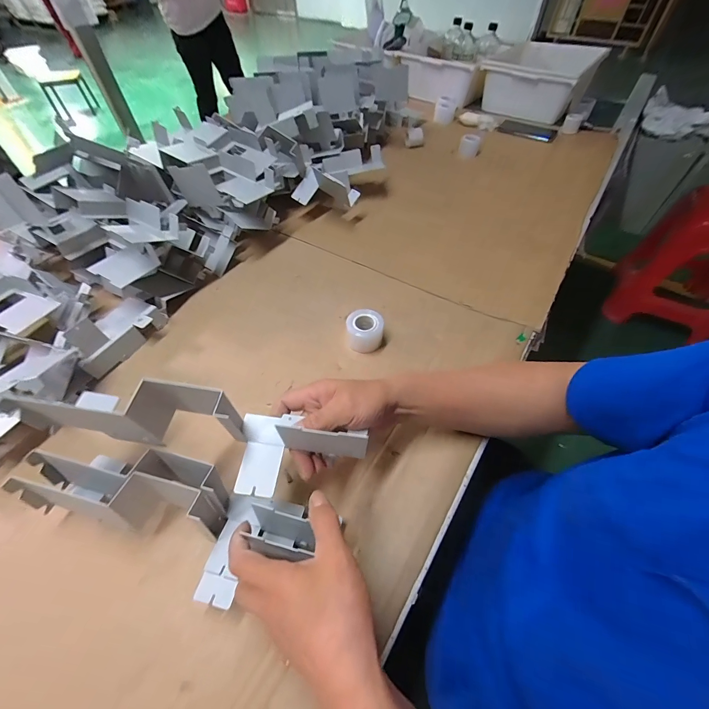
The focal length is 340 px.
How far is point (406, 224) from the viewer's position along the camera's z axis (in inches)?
30.59

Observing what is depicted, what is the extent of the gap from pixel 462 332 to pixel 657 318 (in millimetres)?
1412

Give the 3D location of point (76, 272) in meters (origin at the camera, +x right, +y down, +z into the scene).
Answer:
(-0.497, -0.147, 0.599)

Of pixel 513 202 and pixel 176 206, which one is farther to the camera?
pixel 513 202

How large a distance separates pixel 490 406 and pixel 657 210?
138.7 cm

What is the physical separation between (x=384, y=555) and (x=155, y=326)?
492mm

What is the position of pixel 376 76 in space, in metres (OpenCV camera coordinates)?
(0.059, -0.759, 0.915)

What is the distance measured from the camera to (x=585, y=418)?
0.356 m

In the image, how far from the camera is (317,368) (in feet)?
1.685

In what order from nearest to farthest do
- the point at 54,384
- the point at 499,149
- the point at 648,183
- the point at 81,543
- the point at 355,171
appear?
the point at 81,543
the point at 54,384
the point at 355,171
the point at 499,149
the point at 648,183

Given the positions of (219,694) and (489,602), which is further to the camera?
(489,602)

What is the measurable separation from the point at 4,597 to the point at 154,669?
0.189 metres

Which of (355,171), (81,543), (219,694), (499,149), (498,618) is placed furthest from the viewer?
(499,149)

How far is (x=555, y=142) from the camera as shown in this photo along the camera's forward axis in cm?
95.7

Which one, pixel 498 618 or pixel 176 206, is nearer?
pixel 498 618

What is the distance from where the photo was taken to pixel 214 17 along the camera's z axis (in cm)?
198.0

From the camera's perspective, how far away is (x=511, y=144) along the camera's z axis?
0.944 m

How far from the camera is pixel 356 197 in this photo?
701 mm

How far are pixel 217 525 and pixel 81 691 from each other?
17.0 cm

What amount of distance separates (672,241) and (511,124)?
0.923m

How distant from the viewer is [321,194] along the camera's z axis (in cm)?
74.2

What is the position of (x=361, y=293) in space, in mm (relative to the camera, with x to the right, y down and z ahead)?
(13, -109, 602)

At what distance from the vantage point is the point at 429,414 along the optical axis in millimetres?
387
